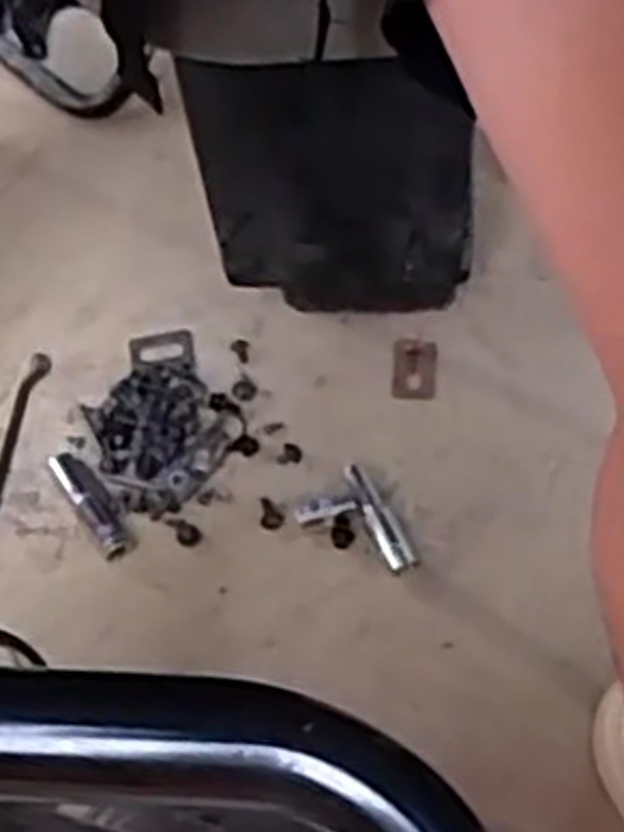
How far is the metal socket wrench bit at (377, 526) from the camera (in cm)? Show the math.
Opposite edges: (351, 464), (408, 572)
Real size ≈ 8.0 cm
Size in pixels = √((408 − 351)² + (572 − 464)²) = 122 px
Focal length ≈ 1300 px
Distance from the camera = focal length × real size ÷ size in pixels = 1300 × 8.0 ÷ 122 = 85.2 cm
